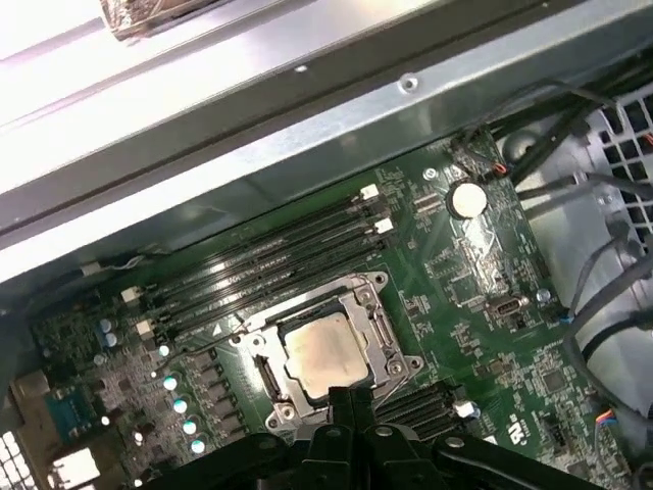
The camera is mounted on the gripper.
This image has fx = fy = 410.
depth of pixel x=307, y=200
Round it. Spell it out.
Twenty-four centimetres
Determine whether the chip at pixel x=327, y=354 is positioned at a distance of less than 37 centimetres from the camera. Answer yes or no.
Yes
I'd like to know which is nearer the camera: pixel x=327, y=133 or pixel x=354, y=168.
Pixel x=327, y=133
